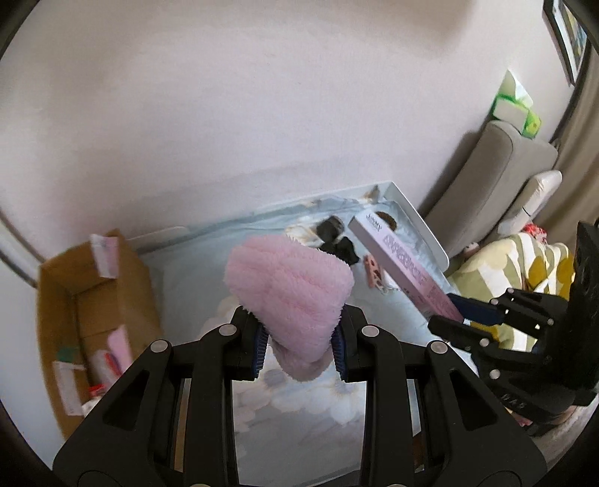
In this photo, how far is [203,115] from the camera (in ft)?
0.72

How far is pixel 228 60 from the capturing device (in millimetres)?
179

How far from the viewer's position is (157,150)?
22.1cm

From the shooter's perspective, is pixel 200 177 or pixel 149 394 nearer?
pixel 149 394

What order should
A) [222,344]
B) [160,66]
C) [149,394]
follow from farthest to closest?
[160,66] → [222,344] → [149,394]

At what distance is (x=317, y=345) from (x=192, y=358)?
48mm

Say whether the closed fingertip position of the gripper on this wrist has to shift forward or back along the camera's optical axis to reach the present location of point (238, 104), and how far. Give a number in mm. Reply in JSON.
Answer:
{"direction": "forward", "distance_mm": 99}

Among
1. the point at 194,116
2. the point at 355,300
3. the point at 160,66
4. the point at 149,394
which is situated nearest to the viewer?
the point at 149,394

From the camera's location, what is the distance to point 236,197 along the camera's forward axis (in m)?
0.34

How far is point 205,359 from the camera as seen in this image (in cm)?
6.3

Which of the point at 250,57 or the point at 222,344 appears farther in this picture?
the point at 250,57

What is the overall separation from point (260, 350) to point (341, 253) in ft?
0.93

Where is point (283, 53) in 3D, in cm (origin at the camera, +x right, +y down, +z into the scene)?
(-1.8, -20.5, 19.4)

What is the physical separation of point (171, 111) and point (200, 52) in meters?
0.07

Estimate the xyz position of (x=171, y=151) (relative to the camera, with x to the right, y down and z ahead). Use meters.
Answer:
(-0.155, -0.106, 0.233)

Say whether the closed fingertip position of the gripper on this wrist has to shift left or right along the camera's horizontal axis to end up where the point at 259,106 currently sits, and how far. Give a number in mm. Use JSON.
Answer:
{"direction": "left", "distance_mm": 49}

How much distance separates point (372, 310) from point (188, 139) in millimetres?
331

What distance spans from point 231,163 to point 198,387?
0.29 m

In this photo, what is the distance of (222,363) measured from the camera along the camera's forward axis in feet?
0.21

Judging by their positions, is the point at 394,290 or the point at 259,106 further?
the point at 394,290

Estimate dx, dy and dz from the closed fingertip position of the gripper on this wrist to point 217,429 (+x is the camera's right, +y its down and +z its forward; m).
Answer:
(-0.020, 0.011, -0.092)

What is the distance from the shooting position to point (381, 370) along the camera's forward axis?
0.188ft

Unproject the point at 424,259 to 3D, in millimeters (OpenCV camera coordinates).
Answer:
(231, 35, 386)

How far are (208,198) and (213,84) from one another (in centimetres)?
16.4

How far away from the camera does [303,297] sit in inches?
3.24

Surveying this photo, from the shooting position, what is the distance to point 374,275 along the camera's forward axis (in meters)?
0.34

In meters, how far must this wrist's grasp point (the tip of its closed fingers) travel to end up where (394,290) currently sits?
0.25
